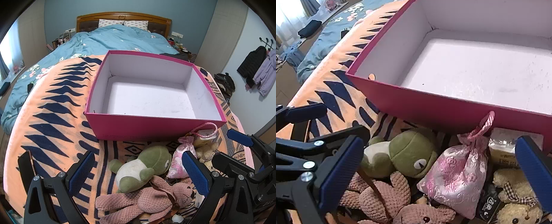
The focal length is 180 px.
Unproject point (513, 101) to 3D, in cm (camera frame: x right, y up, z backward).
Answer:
(14.9, 1.3, -24.8)

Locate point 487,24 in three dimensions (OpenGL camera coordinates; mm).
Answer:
(150, 178, -327)

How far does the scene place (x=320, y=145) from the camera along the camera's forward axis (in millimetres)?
112

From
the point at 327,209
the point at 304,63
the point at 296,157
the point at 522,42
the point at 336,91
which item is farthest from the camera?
the point at 304,63

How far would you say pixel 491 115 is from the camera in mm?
163

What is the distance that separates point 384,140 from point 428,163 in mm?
110

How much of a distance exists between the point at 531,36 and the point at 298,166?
0.405 m

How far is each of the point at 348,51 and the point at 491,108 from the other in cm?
50.2

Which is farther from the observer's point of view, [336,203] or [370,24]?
[370,24]

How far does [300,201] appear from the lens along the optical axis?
0.204 ft

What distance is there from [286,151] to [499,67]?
0.320 meters

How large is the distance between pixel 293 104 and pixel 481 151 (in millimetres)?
559

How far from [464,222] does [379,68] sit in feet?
0.889

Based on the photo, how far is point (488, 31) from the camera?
0.338 m

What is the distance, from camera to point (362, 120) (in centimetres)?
35.0

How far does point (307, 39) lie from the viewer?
1.822 m

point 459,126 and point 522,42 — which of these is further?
point 522,42

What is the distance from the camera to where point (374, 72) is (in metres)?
0.301

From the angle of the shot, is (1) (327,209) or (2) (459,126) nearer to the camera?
(1) (327,209)

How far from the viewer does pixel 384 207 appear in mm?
190

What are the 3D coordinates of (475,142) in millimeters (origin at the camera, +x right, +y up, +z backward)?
(66, -35, -192)

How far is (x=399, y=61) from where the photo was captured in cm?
34.7

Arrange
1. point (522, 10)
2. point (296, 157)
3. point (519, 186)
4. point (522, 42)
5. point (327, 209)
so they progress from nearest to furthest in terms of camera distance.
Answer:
point (327, 209) < point (296, 157) < point (519, 186) < point (522, 10) < point (522, 42)
